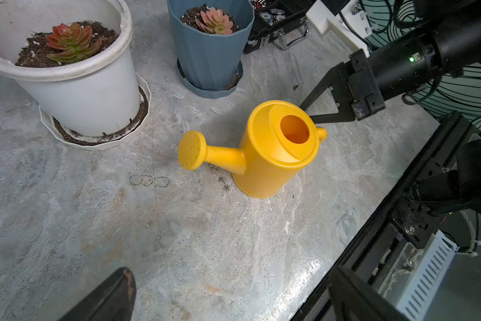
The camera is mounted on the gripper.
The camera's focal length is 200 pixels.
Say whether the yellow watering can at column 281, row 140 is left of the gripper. Nope.
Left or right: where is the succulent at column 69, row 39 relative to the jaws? Left.
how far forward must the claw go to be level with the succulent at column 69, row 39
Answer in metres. Around 0.234 meters.
